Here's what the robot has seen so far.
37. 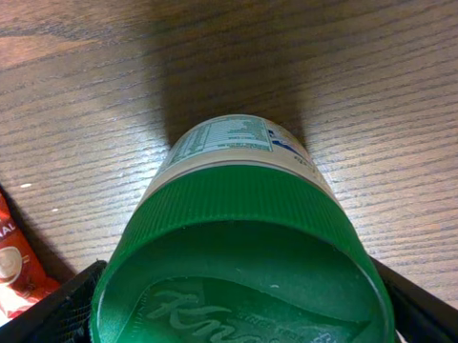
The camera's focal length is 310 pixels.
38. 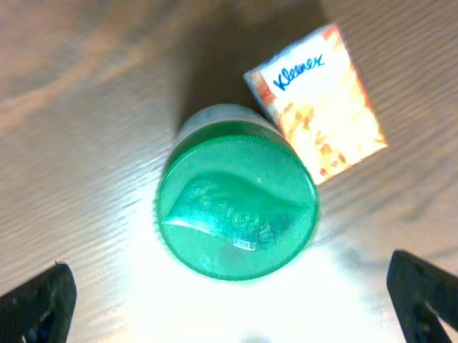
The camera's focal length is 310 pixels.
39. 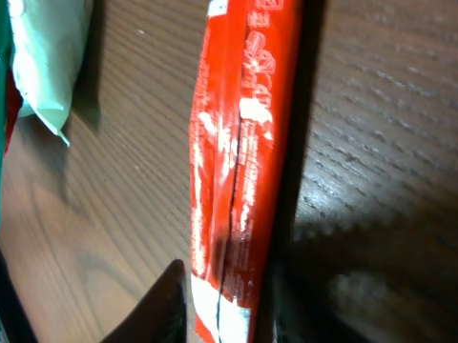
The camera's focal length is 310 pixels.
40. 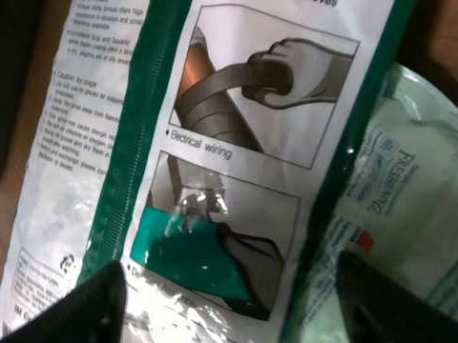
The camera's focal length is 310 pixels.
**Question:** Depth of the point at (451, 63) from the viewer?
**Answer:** 9.5 cm

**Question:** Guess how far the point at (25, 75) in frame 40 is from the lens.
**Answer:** 25.6 cm

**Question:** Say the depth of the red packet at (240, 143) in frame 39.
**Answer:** 8.3 cm

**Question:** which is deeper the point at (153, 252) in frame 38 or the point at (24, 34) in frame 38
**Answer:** the point at (153, 252) in frame 38

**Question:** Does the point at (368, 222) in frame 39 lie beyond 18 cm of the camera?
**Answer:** no

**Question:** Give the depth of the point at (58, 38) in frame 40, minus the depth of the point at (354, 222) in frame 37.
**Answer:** 7.4 cm

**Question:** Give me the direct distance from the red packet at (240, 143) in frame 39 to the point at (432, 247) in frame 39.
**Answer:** 5.1 cm

